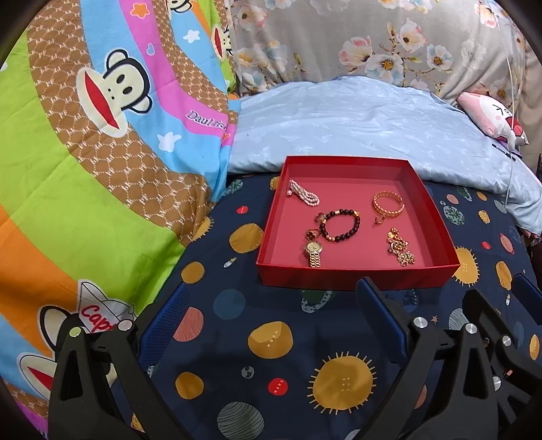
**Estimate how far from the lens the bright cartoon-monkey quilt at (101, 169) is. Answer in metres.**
Approx. 0.243 m

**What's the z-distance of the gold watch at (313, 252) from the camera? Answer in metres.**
Approx. 0.256 m

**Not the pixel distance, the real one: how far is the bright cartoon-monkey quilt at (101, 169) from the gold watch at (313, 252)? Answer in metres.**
Approx. 0.345 m

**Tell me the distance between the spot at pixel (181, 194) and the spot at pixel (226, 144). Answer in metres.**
Approx. 0.176 m

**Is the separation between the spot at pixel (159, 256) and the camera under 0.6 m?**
Yes

